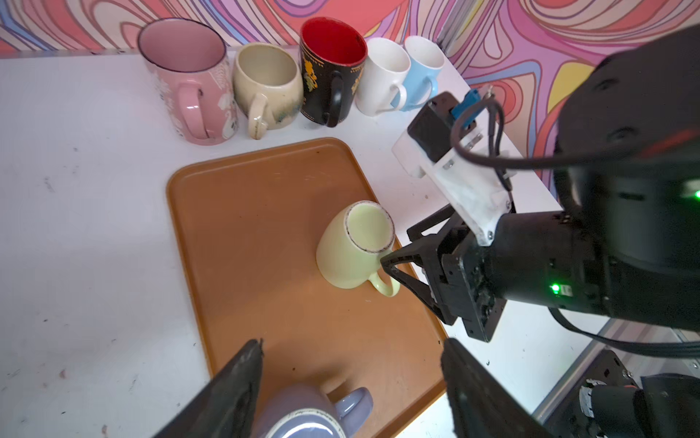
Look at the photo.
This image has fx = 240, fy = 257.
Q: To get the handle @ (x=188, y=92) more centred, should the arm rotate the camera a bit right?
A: no
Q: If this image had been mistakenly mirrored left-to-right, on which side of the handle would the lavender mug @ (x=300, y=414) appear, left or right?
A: left
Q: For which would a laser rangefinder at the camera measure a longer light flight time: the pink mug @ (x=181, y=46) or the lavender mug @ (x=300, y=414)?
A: the pink mug
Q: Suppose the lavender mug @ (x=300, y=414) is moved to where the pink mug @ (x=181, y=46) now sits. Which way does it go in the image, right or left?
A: left
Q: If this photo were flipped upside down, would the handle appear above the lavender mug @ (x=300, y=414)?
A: no
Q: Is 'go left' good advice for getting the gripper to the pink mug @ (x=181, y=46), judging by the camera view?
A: yes
